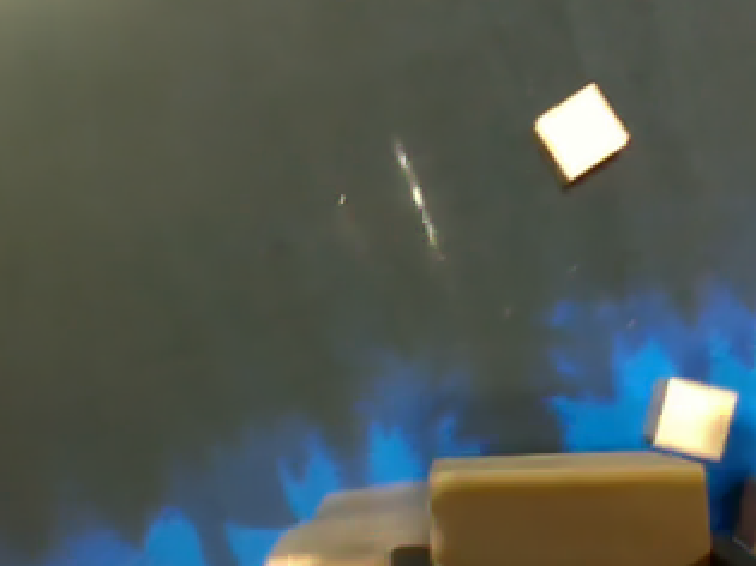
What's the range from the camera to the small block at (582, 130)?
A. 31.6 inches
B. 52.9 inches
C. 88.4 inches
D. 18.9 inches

D

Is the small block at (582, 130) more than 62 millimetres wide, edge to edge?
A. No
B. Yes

A

